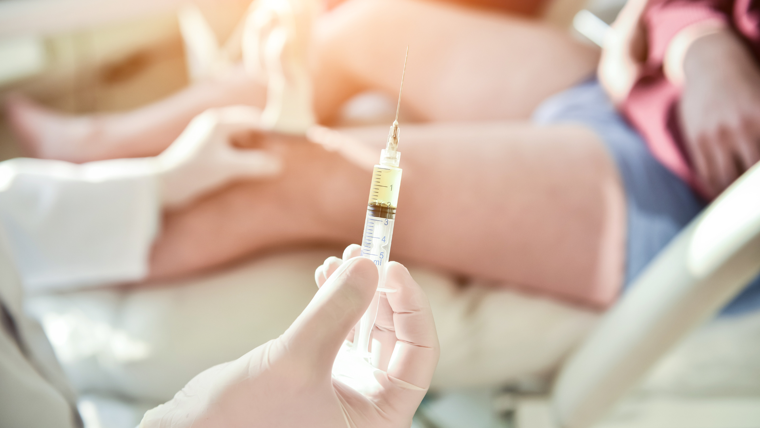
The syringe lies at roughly 215 millimeters from the camera.
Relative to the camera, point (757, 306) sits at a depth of 301 millimeters.
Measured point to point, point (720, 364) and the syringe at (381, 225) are 235 millimeters apart.
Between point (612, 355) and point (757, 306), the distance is 103 millimeters.
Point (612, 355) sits 270 millimeters from the camera.
